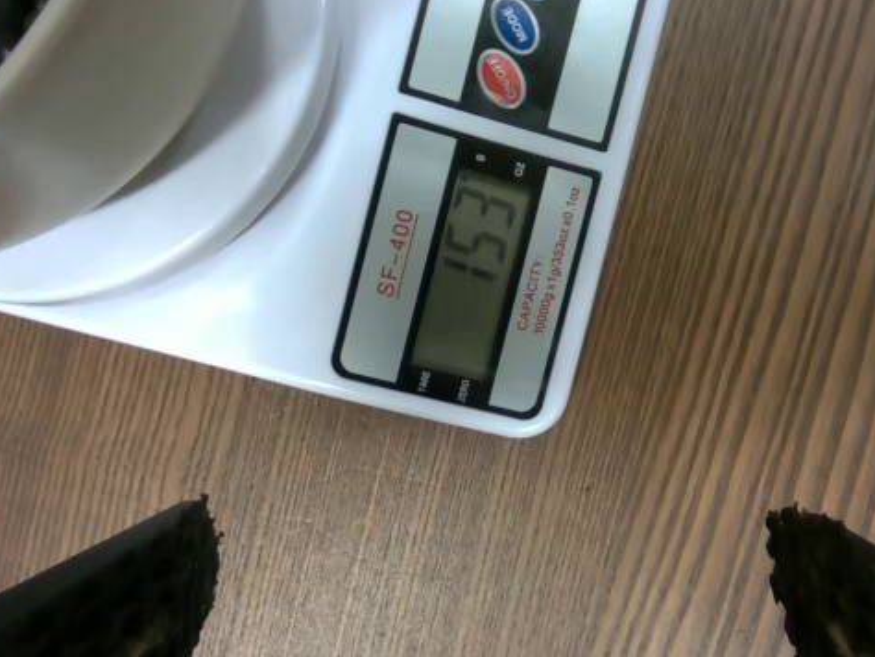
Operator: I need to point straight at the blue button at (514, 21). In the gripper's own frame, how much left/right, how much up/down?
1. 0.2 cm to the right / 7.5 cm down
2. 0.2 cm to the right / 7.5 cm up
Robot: 2. 0.2 cm to the right / 7.5 cm up
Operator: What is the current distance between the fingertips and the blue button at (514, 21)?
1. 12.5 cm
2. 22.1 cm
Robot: 1. 12.5 cm
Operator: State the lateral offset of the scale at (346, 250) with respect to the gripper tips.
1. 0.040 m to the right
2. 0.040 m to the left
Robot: 2. 0.040 m to the left
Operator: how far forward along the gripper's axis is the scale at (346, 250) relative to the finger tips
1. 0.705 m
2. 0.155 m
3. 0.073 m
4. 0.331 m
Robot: 3. 0.073 m
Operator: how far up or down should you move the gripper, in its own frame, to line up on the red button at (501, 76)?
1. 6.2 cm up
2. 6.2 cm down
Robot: 1. 6.2 cm up
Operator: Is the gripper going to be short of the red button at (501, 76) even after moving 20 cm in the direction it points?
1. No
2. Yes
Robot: 1. No
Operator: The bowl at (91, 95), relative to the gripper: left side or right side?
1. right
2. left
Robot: 2. left
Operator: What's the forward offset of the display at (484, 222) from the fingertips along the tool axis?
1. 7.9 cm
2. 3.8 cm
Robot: 1. 7.9 cm
